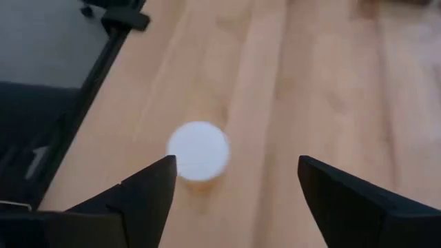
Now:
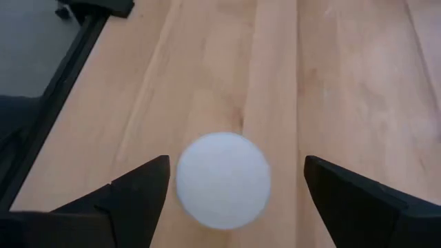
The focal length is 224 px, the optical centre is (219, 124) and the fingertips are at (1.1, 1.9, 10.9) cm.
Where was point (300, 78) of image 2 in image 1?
[277, 84]
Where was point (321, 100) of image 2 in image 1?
[293, 102]
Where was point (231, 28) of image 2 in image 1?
[226, 42]
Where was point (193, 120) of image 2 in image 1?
[189, 115]
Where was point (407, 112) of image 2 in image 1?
[364, 113]
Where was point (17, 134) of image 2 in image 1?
[62, 119]
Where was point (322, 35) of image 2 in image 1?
[301, 49]
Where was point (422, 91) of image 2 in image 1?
[380, 97]
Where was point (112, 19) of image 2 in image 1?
[132, 32]
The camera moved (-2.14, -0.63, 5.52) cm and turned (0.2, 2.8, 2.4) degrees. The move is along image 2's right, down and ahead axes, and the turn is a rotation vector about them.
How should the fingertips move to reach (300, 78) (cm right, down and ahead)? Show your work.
Match in image 1: (277, 84)
Lens distortion: small
With the camera's turn undone = (277, 84) rotated by (-0.2, -2.8, -2.4) degrees = (264, 83)
Shift in x = 264 - 300 = -36 px
Pixels from centre = 264 - 219 = 45 px
Depth = (focal length · move right - pixels from centre · move ahead) / shift = (224 · (-2.14) - 45 · 5.52) / (-36) = (-479.36 - 248.4) / (-36) = -727.76 / (-36) = 20.2 cm
Right of the camera = (x - centre x) · depth / focal length = (300 - 219) · 20.2 / 224 = 7.3 cm
Down from the camera = (y - centre y) · depth / focal length = (78 - 124) · 20.2 / 224 = -4.1 cm
From the fingertips = (right, down, depth) - fingertips = (7.3, -4.1, 20.2) - (1.1, 1.9, 10.9) = (6.2, -6.0, 9.3) cm
Between the fingers? no
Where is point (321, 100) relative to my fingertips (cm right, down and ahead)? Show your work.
Match in image 1: (293, 102)
Lens distortion: small
With the camera's turn undone = (293, 102) rotated by (-0.2, -2.8, -2.4) degrees = (280, 100)
Shift in x = 280 - 321 = -41 px
Pixels from centre = 280 - 219 = 61 px
Depth = (focal length · move right - pixels from centre · move ahead) / shift = (224 · (-2.14) - 61 · 5.52) / (-41) = (-479.36 - 336.72) / (-41) = -816.08 / (-41) = 19.9 cm
Right of the camera = (x - centre x) · depth / focal length = (321 - 219) · 19.9 / 224 = 9.1 cm
Down from the camera = (y - centre y) · depth / focal length = (100 - 124) · 19.9 / 224 = -2.1 cm
From the fingertips = (right, down, depth) - fingertips = (9.1, -2.1, 19.9) - (1.1, 1.9, 10.9) = (8.0, -4.0, 9.0) cm
Between the fingers? no
